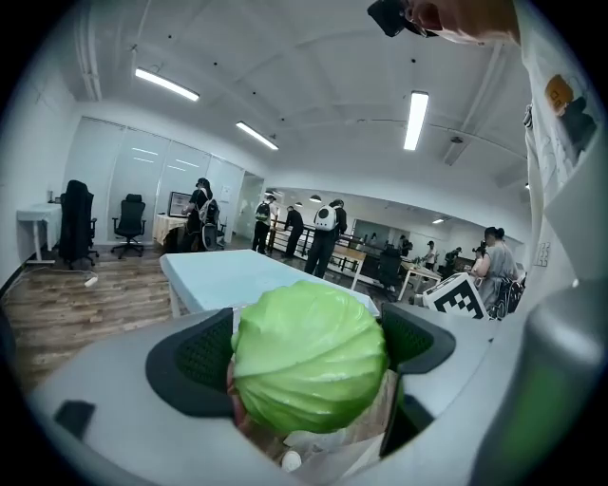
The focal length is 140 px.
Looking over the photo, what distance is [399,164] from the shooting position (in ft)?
9.602

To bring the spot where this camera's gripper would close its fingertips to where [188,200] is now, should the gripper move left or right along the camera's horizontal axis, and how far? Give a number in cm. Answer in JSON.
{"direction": "left", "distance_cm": 225.0}

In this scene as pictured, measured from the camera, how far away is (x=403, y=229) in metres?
4.423

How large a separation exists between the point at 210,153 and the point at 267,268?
11.917 ft

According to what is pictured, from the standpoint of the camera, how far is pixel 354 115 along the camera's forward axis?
2409mm

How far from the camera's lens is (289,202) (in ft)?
19.265

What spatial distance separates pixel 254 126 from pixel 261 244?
324.4 cm

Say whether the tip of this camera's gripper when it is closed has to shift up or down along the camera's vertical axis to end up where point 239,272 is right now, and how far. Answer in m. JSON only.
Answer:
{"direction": "down", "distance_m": 0.147}

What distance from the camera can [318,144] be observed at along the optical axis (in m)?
3.825

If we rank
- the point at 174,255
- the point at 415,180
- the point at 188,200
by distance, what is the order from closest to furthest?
the point at 174,255, the point at 188,200, the point at 415,180

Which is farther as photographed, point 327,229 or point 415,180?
point 415,180

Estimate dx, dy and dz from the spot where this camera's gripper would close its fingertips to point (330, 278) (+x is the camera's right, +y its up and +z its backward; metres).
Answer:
(0.522, -0.772, -2.945)

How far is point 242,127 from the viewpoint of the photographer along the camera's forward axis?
7.474ft

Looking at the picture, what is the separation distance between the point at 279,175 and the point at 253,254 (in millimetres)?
4051

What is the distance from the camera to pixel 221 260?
942mm

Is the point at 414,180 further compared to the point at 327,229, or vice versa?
the point at 414,180

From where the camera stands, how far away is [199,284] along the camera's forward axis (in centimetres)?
58.5

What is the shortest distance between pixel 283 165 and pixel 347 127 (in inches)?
92.57

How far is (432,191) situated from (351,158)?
2.231 metres

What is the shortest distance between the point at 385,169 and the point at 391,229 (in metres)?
2.273

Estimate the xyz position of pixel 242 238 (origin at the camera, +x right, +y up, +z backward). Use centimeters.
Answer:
(-218.7, 8.0, -472.3)

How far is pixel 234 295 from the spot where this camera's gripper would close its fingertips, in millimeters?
622

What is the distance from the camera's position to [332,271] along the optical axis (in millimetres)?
3633

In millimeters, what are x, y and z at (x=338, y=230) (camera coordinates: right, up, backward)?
(546, 182, -2351)

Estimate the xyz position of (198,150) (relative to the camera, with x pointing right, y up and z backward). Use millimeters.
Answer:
(-2537, 2139, -2567)

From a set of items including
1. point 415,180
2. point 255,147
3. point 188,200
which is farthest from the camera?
point 255,147

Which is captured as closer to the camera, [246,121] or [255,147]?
[246,121]
